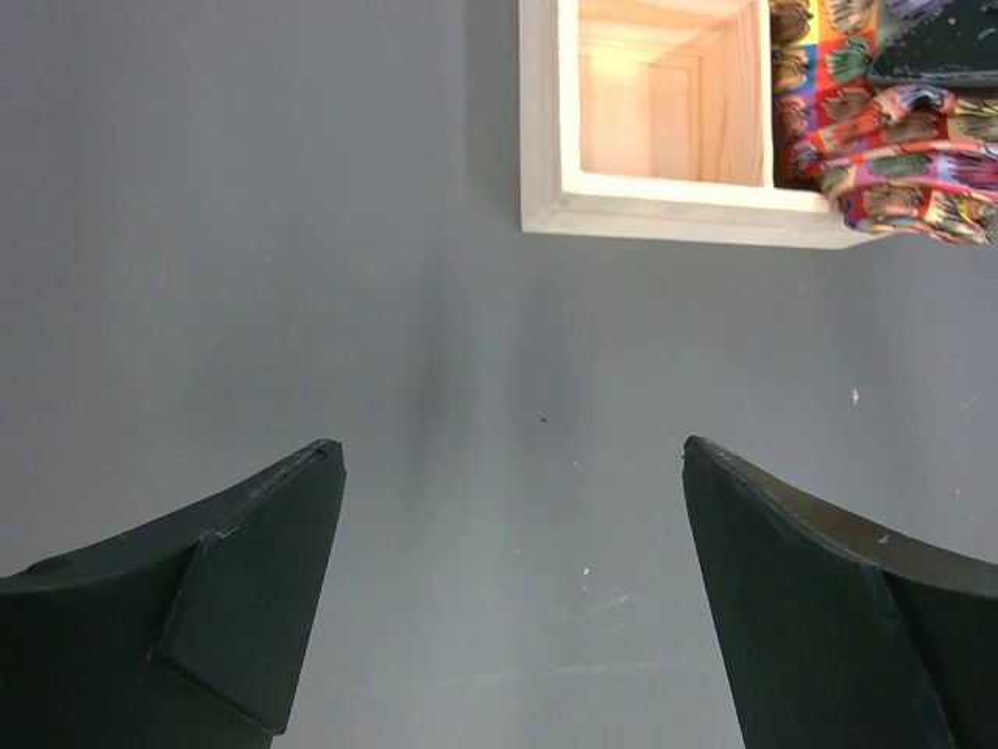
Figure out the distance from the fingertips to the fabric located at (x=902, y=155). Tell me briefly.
6.9 in.
